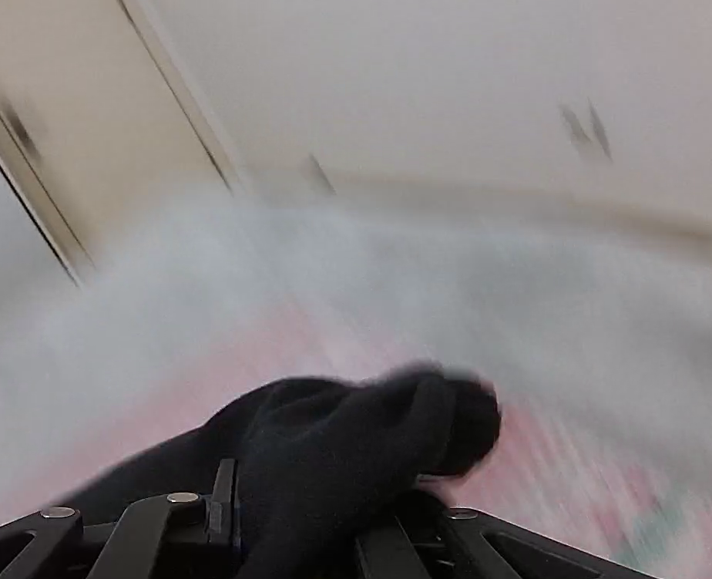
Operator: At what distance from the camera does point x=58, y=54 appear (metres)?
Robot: ~2.069 m
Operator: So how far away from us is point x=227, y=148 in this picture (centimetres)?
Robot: ~238.7 cm
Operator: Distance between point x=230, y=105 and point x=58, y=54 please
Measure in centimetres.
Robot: ~80.3 cm
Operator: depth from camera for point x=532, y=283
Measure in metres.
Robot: ~0.430 m
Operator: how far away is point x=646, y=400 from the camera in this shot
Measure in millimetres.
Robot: ~298 mm
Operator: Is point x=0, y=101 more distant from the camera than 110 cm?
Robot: Yep
